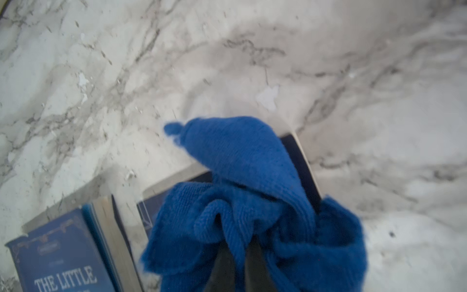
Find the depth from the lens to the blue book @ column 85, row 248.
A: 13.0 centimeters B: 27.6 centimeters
A

